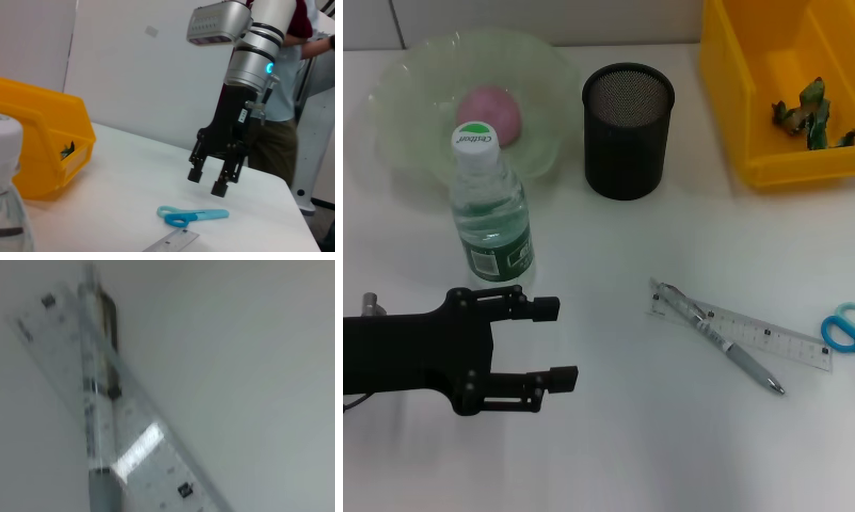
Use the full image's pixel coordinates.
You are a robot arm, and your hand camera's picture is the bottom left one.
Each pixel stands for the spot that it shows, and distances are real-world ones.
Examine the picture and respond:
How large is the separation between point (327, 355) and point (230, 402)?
44 millimetres

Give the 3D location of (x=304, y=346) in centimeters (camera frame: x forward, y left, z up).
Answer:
(26.1, -5.7, 1.7)

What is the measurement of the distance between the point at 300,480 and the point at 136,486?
0.213ft

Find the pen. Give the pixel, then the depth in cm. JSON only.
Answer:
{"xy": [101, 478], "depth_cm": 25.0}

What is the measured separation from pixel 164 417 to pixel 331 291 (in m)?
0.09

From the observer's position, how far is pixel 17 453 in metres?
0.27

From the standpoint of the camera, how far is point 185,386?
265 millimetres

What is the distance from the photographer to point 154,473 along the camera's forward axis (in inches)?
9.94

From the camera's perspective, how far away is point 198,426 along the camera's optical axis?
10.15 inches

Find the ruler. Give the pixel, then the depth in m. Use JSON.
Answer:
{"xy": [146, 466], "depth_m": 0.254}

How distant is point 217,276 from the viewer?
28.0 centimetres

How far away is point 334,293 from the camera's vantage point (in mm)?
266

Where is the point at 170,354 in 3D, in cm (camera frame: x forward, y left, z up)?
(27.1, -0.1, 1.3)

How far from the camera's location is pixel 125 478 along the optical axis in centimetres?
25.3

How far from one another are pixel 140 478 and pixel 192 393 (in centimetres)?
4.1

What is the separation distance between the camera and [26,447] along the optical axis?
0.27 m
